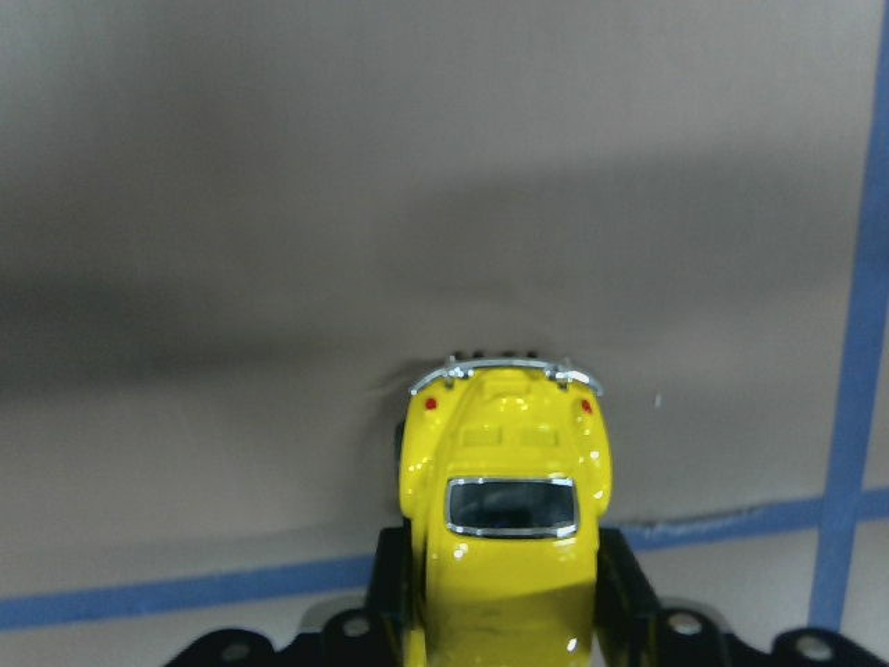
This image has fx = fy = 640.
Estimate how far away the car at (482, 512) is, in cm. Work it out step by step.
True span ≈ 4.1 cm
Edge pixels: (402, 512), (603, 512)
Span in the image = 603 - 402 = 201 px
Depth = focal length · true span / span in the image = 640 · 4.1 / 201 = 13.1 cm
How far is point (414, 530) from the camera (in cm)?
13.3
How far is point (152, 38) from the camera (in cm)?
12.9
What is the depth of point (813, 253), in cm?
15.3
